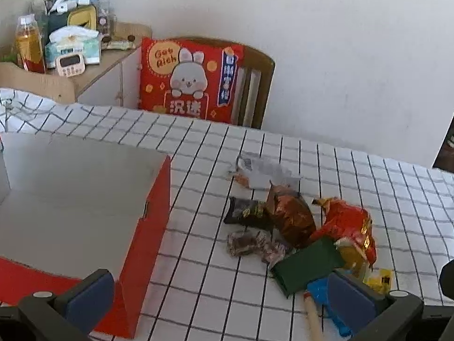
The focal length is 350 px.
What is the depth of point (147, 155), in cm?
45.4
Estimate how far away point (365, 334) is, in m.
0.072
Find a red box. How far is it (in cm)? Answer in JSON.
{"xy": [39, 211], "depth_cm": 48.3}
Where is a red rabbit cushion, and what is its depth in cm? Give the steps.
Position in the image: (187, 78)
Opposite edges: (140, 75), (235, 83)
Apparent span = √((235 − 140)² + (83 − 75)²) = 95 px
True span ≈ 34.4 cm
Distance = focal length × true span ÷ apparent span = 350 × 34.4 ÷ 95 = 126.7 cm
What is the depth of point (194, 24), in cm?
120.9
